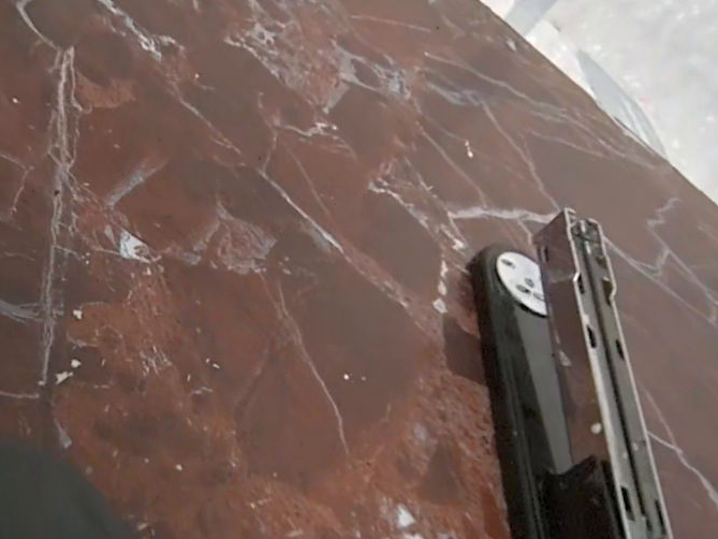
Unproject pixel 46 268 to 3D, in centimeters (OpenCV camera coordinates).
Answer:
(-8.9, 0.0, 19.4)

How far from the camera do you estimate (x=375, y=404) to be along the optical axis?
9.40 inches

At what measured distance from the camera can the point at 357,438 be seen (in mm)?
226

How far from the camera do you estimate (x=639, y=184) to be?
17.82 inches

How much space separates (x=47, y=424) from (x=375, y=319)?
126 millimetres

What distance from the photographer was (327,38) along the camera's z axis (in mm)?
373

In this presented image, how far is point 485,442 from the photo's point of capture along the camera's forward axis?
0.258 metres

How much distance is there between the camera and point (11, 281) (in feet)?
0.605

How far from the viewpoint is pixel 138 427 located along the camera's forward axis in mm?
183

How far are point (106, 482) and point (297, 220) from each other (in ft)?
0.421

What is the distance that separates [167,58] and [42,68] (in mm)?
59

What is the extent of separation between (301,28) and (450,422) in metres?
0.200

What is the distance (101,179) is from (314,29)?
0.179 m

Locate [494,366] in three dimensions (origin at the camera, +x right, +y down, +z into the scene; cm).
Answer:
(4.3, 3.2, 27.9)

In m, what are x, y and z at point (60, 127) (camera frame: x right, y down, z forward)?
(-0.101, -0.046, 0.231)

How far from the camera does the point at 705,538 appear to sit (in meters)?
0.291

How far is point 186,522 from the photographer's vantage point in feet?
0.575

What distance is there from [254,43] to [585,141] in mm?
208
